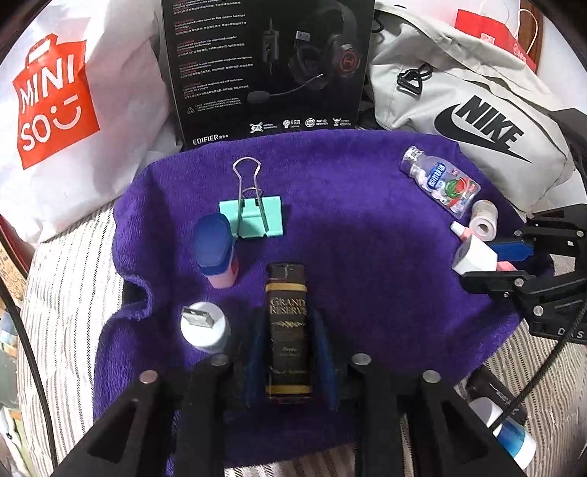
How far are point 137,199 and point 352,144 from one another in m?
0.19

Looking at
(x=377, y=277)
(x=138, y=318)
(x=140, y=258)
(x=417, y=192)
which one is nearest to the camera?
(x=138, y=318)

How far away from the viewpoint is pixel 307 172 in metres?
0.20

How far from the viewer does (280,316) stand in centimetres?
11.6

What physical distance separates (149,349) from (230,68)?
234 mm

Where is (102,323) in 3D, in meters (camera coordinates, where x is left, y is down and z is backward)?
(0.136, 0.058, -0.117)

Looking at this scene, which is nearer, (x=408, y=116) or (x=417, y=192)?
(x=417, y=192)

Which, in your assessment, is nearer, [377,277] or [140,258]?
[140,258]

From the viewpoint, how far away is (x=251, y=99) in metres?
0.21

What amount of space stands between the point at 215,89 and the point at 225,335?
8.54 inches

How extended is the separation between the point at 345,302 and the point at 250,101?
21.1 centimetres

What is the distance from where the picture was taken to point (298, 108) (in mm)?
234

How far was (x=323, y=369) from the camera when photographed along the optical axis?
2.90 inches

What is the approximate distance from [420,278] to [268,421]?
131mm

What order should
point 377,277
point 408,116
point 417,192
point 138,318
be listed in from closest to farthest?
point 138,318 → point 377,277 → point 417,192 → point 408,116

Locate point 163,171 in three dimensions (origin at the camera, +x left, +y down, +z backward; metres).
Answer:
(0.106, -0.057, -0.165)

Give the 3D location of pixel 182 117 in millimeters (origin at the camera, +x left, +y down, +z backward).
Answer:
(112, -126, -198)

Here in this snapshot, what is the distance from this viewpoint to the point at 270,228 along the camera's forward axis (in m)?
0.16

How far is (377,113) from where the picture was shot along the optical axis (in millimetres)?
272

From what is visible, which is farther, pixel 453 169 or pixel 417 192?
pixel 417 192

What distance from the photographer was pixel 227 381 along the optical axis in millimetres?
65

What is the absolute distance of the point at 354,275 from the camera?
5.69 inches

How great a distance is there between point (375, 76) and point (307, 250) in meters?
0.25
